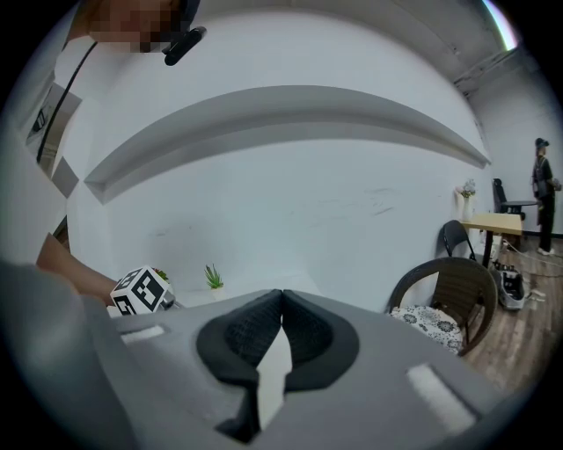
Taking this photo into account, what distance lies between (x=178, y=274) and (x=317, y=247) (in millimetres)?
658

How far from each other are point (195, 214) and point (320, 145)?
62.8 centimetres

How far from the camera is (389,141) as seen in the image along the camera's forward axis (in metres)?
0.559

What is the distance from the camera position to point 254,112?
0.476 metres

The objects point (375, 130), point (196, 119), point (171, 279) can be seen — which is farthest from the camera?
point (375, 130)

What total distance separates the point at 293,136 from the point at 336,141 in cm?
20.5

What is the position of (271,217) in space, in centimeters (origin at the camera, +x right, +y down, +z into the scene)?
(-4.5, -2.4, 53.2)

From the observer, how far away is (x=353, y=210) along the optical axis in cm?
55.4

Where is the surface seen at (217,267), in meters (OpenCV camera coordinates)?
(-0.279, 0.190, 0.523)

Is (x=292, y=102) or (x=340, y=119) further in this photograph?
(x=340, y=119)

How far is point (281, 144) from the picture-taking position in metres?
0.526

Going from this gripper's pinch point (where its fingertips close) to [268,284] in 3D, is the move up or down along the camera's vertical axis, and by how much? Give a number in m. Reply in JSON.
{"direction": "down", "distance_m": 0.196}

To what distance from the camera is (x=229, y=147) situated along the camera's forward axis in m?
0.512

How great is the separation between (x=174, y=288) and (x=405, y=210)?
4.195 ft

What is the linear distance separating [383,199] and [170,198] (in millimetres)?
1027

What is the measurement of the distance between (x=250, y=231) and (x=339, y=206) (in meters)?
0.391

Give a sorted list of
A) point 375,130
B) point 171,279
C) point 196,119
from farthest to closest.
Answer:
point 375,130
point 171,279
point 196,119

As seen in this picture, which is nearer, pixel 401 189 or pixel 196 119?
pixel 196 119

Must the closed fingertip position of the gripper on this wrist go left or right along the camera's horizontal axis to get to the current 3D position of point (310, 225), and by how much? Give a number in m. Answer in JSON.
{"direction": "right", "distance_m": 0.121}

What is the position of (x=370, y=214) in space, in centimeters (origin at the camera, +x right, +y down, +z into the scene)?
(41.7, -4.5, 56.0)

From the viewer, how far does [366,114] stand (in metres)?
0.529

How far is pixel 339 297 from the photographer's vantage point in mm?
565

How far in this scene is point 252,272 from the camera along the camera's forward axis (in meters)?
0.534

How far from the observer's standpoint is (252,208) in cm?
52.7

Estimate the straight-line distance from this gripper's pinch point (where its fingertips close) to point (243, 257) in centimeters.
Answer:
45.9

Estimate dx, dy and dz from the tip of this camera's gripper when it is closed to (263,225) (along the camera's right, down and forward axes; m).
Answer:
(-0.070, -0.045, 0.425)
